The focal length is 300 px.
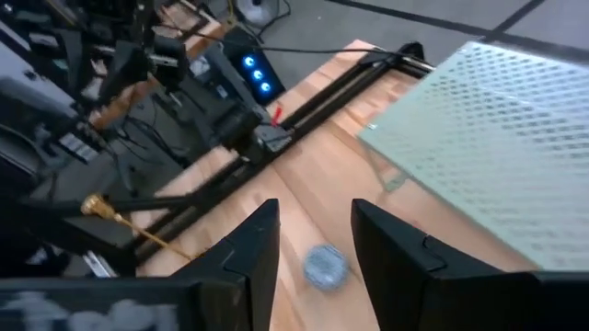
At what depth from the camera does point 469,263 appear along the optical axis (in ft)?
0.207

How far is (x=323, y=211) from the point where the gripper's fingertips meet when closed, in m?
0.425

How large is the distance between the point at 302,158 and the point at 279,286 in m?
0.260

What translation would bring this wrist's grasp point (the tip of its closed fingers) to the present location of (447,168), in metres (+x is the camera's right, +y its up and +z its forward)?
(0.157, 0.012, 0.215)

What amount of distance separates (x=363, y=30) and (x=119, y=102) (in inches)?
74.24

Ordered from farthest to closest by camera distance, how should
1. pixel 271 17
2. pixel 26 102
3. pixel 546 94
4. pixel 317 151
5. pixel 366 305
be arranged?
pixel 271 17
pixel 26 102
pixel 317 151
pixel 366 305
pixel 546 94

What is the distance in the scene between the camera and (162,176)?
2.276 meters

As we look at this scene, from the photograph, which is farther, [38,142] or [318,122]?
[38,142]

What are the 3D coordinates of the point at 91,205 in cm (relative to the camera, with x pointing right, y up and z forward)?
(-27.7, -5.8, 40.8)

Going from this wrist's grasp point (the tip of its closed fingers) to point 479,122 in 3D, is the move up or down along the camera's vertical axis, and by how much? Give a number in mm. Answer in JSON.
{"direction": "up", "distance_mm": 65}

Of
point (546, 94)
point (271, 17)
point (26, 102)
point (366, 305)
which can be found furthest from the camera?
point (271, 17)

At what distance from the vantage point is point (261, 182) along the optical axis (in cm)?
63.9

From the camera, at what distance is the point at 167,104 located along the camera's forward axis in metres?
2.689

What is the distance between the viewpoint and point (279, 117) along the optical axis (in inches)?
29.48

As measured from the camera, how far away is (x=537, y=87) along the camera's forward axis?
0.334 meters

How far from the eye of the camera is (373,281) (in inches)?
3.44

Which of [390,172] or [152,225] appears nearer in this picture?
[390,172]

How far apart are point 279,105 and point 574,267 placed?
65.5cm

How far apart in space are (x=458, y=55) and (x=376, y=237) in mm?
430

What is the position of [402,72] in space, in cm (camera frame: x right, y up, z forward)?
(24.0, 19.9, 65.6)

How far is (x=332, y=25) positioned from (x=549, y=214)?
108.75 inches

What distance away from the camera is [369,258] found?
0.294 feet

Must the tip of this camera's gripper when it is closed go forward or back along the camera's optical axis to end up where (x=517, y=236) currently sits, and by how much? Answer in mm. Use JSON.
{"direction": "forward", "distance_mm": 148}

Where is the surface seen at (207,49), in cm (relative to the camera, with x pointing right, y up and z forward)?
(-41.5, 55.1, 144.7)

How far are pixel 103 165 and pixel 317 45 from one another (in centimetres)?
229.1

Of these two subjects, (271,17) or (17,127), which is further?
(271,17)

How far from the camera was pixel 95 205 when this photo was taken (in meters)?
0.409
